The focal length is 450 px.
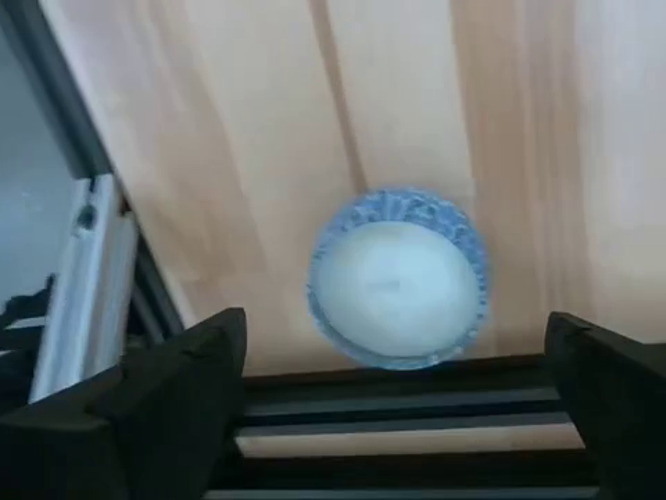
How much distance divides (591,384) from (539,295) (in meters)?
0.08

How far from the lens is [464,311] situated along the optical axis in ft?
0.49

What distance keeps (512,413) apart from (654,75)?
0.13m

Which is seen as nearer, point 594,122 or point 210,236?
point 594,122

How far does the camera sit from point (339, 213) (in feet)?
0.54

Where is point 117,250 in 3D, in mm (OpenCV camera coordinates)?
(-91, 0, 194)

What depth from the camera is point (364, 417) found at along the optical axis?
201 mm

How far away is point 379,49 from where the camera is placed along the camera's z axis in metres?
0.14

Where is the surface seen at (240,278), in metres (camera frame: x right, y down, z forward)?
(-0.039, 0.012, 0.193)

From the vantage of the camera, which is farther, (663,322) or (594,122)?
(663,322)

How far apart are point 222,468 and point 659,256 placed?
22.2cm

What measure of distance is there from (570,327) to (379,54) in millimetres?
101

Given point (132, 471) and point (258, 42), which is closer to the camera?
point (132, 471)

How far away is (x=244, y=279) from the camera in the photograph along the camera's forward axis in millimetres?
193

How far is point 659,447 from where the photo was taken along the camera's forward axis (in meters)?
0.07

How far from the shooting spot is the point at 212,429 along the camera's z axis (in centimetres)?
8.8

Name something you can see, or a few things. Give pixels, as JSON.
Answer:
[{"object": "blue-rimmed tealight", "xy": [396, 278]}]

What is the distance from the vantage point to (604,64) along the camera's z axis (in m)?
0.13
